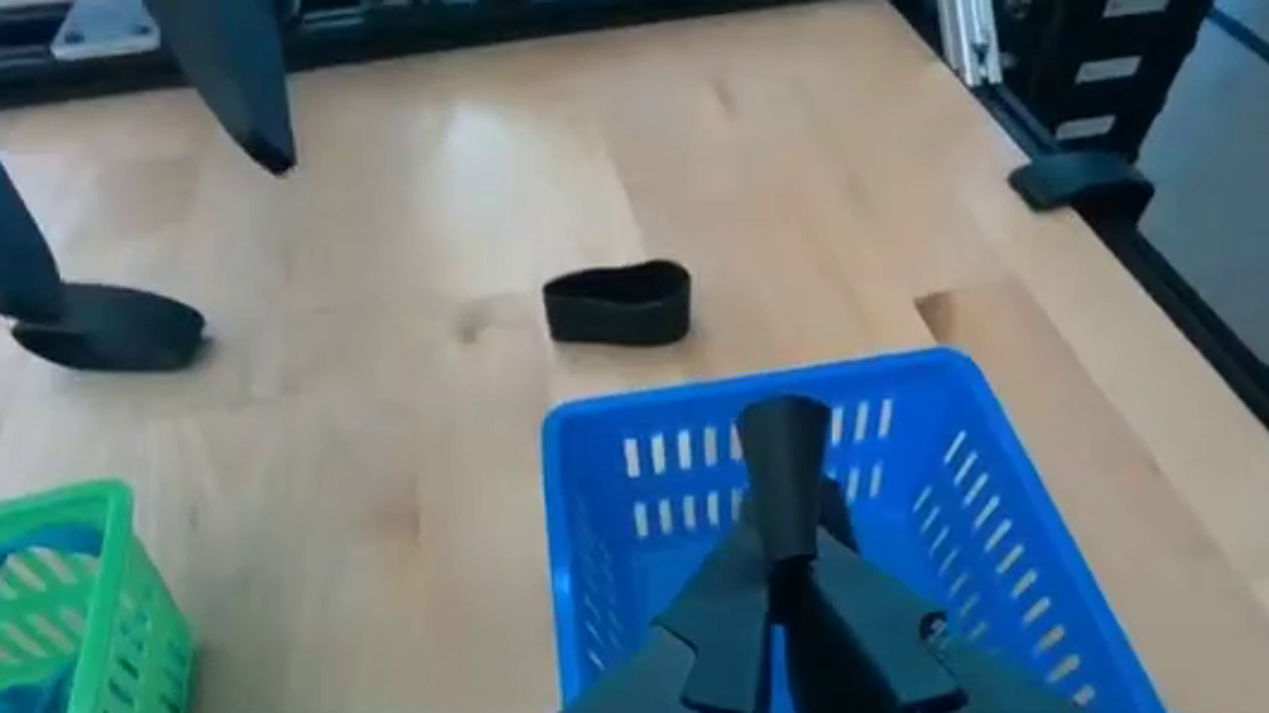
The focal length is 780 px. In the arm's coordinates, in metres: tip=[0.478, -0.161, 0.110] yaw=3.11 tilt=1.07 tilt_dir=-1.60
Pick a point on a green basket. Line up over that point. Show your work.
Green basket: at (99, 601)
Going straight down, the gripper lands at: (776, 573)
Gap right in the picture ~ -0.141 m
Gap up in the picture ~ 0.026 m (measured parallel to the ground, though from here the point appears below the landing spot)
Picture right, in the arm's axes = (cos(yaw), sin(yaw)) = (cos(3.11), sin(3.11)) = (-1.000, 0.032)
Picture up, in the arm's axes = (-sin(yaw), cos(yaw)) = (-0.032, -1.000)
Move = gap right * picture right + gap up * picture up = -0.141 * (-1.000, 0.032) + 0.026 * (-0.032, -1.000) = (0.140, -0.031) m
Goal = tip + move = (0.478, -0.161) + (0.140, -0.031) = (0.618, -0.192) m
Distance to move = sqrt(0.140**2 + (-0.031)**2) = 0.143 m
Lined up to begin with (within 0.02 m)? 0.143 >= 0.02, so no
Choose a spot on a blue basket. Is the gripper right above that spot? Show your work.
Blue basket: at (955, 522)
Going straight down, the gripper lands at: (776, 573)
Gap right in the picture ~ 0.057 m
Gap up in the picture ~ 0.064 m
Picture right, in the arm's axes = (cos(yaw), sin(yaw)) = (cos(3.11), sin(3.11)) = (-1.000, 0.032)
Picture up, in the arm's axes = (-sin(yaw), cos(yaw)) = (-0.032, -1.000)
Move = gap right * picture right + gap up * picture up = 0.057 * (-1.000, 0.032) + 0.064 * (-0.032, -1.000) = (-0.059, -0.062) m
Goal = tip + move = (0.478, -0.161) + (-0.059, -0.062) = (0.419, -0.223) m
Distance to move = sqrt((-0.059)**2 + (-0.062)**2) = 0.086 m
Lined up (within 0.02 m)? 0.086 >= 0.02, so no
